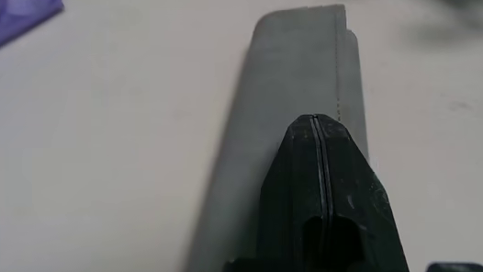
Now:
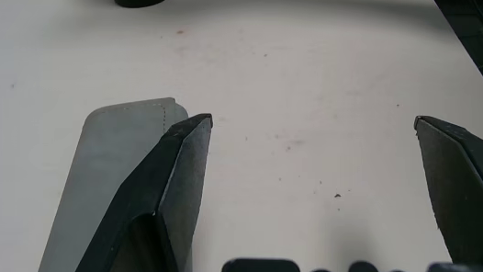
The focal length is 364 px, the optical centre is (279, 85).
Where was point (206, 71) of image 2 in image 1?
[365, 16]
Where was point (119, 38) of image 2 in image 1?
out of view
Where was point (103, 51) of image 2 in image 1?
out of view
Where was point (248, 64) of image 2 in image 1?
[408, 21]
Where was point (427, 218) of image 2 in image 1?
out of view
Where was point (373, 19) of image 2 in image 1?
out of view
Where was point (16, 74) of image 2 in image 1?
out of view
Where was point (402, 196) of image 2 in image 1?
out of view
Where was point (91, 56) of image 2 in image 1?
out of view
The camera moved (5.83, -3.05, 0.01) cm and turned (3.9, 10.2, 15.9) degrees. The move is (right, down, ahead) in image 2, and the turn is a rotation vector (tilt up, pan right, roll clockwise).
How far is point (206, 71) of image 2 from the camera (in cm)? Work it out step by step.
Match in image 1: (365, 16)
Lens distortion: small
Without the rotation = (365, 16) rotated by (-3.9, -10.2, -15.9) degrees = (281, 31)
Shift in x = 281 - 206 = 75 px
Pixels from centre = 281 - 279 = 2 px
Depth = (focal length * move right - pixels from centre * move ahead) / shift = (364 * 5.83 - 2 * 0.01) / 75 = (2122.12 - 0.02) / 75 = 2122.1 / 75 = 28.3 cm
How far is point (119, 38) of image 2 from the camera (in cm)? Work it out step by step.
Match in image 1: out of view, so can't triangulate
Estimated depth ~ 32.6 cm
